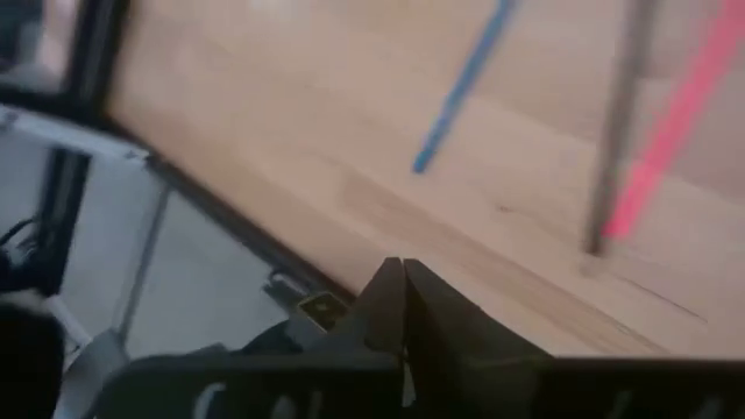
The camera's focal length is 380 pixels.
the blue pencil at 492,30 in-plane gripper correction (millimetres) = 74 to the right and 82 up
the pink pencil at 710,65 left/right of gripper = right
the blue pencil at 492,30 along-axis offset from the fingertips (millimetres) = 198
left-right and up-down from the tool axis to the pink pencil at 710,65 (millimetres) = 181 to the right and 58 up
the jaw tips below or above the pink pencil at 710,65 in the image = below
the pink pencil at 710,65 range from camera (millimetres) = 211
